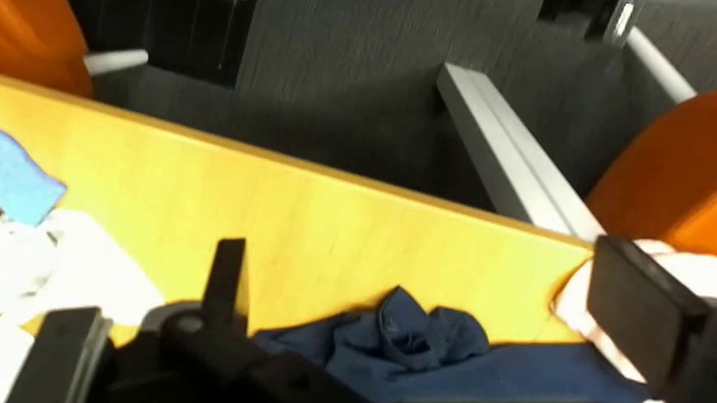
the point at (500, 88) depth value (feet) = 4.8
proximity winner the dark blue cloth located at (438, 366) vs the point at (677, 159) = dark blue cloth located at (438, 366)
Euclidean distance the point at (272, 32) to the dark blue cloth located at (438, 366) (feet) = 3.0
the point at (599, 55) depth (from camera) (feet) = 4.6
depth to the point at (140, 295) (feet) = 2.5
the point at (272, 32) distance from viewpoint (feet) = 4.6
